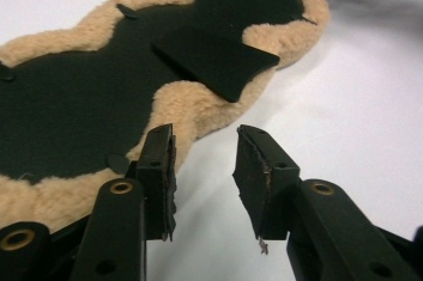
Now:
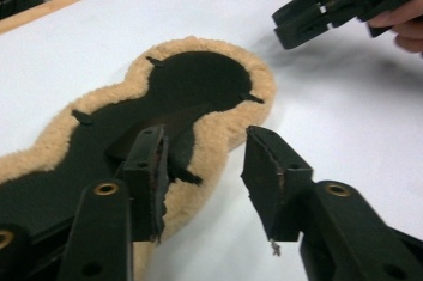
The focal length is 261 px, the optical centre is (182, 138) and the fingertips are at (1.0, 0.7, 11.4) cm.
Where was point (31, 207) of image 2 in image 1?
[73, 79]
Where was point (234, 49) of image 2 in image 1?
out of view
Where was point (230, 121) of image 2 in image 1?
[282, 33]
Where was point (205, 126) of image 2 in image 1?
[256, 33]
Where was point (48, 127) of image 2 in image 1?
[92, 12]
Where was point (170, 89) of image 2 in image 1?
[219, 1]
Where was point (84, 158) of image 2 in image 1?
[128, 45]
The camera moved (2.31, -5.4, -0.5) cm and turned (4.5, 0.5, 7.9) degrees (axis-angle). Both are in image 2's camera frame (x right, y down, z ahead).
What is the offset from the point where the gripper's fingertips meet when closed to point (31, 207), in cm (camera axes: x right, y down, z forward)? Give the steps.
In image 1: (73, 79)
Lens distortion: small
With the camera's turn undone = (73, 79) rotated by (-4.5, -0.5, -7.9) degrees = (66, 115)
Parallax in y = 115 - 207 = -92 px
Pixels from centre = 115 - 138 = -23 px
Depth = (focal length * move down - pixels from centre * move ahead) / parallax = (261 * (-5.4) - (-23) * (-0.5)) / (-92) = (-1409.4 - 11.5) / (-92) = -1420.9 / (-92) = 15.4 cm
Right of the camera = (x - centre x) * depth / focal length = (31 - 182) * 15.4 / 261 = -8.9 cm
Down from the camera = (y - centre y) * depth / focal length = (207 - 138) * 15.4 / 261 = 4.1 cm
From the fingertips = (right, down, depth) - fingertips = (-8.9, 4.1, 15.4) - (1.0, 0.7, 11.4) = (-9.9, 3.4, 4.0) cm
Is that point where the fingertips would close? no
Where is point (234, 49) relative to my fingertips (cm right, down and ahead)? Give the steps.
In image 1: out of view, so can't triangulate
Depth by eye ≈ 25.1 cm
Right of the camera = (x - centre x) * depth / focal length = (234 - 182) * 25.1 / 261 = 5.0 cm
Down from the camera = (y - centre y) * depth / focal length = (49 - 138) * 25.1 / 261 = -8.6 cm
From the fingertips = (right, down, depth) - fingertips = (5.0, -8.6, 25.1) - (1.0, 0.7, 11.4) = (4.0, -9.3, 13.7) cm
Is that point where the fingertips would close? no
